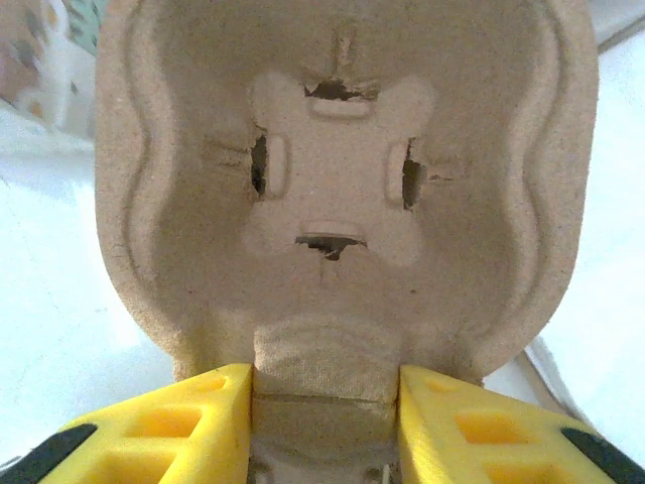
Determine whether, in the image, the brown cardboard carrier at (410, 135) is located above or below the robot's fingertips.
above
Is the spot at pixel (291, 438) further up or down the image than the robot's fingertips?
down
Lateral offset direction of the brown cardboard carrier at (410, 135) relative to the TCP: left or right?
right
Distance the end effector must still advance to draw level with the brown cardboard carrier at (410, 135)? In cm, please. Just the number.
3.9
